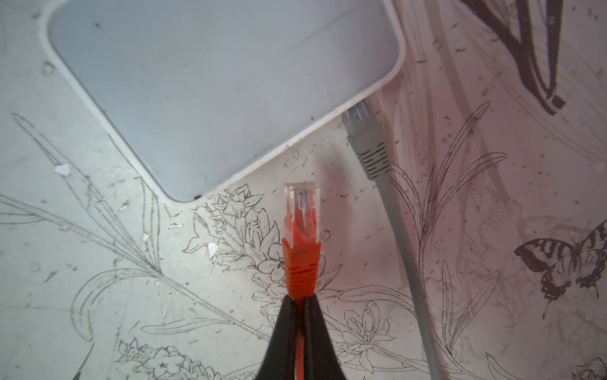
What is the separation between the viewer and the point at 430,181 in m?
0.116

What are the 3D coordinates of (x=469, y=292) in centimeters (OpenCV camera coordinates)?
(11.1, 6.5, 13.8)

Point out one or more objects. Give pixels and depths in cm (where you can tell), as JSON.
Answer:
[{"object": "grey plug", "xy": [364, 138], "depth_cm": 10.5}, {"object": "white switch", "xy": [213, 82], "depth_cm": 7.2}, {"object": "orange plug", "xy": [301, 226]}]

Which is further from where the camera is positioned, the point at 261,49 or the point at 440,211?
the point at 440,211

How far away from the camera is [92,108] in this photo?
0.227ft

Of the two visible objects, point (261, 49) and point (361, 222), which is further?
point (361, 222)

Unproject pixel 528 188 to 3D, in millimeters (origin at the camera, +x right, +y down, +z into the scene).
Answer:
(136, 2, 126)

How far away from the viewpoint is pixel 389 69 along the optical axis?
79 mm

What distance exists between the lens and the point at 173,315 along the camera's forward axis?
113mm

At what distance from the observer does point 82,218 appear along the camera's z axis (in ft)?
0.316

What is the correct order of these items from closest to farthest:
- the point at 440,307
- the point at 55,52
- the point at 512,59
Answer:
1. the point at 55,52
2. the point at 512,59
3. the point at 440,307

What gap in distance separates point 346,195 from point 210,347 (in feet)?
0.360

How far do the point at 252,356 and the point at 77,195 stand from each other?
11.8cm

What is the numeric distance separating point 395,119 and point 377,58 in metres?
0.036

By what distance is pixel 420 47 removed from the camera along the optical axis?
0.327 ft

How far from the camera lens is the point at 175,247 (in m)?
0.105

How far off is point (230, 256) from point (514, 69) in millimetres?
170

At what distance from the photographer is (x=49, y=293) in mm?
102
